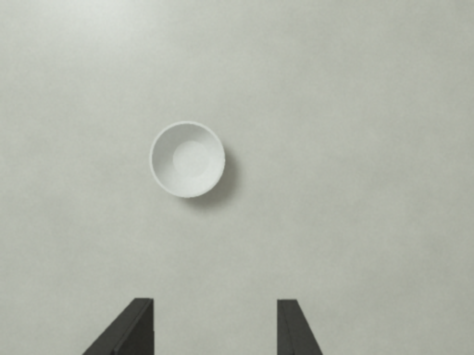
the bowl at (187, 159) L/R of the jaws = Left
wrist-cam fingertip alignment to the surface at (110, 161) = 0.170 metres left; 0.055 metres up
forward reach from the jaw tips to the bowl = 0.321 metres
